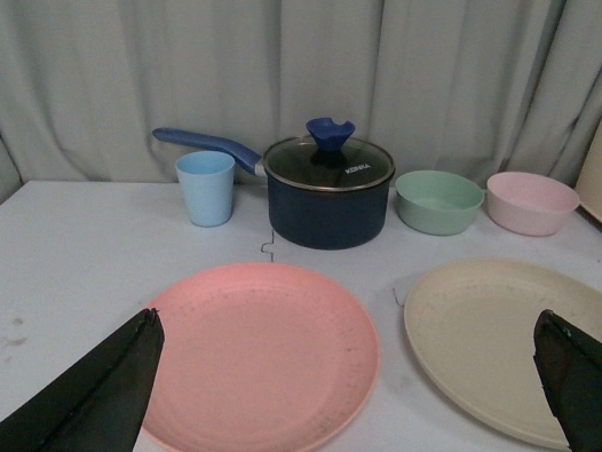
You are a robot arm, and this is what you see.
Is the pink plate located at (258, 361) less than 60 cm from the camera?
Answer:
Yes.
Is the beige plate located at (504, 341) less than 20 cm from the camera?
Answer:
No.
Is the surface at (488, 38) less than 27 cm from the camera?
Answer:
No.
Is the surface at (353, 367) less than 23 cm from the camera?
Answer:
No.
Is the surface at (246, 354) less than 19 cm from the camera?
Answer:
No.
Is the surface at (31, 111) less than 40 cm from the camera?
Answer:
No.
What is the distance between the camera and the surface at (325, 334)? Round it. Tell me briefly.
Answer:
The camera is 45 cm from the surface at (325, 334).
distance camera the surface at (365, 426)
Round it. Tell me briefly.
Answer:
37 cm.
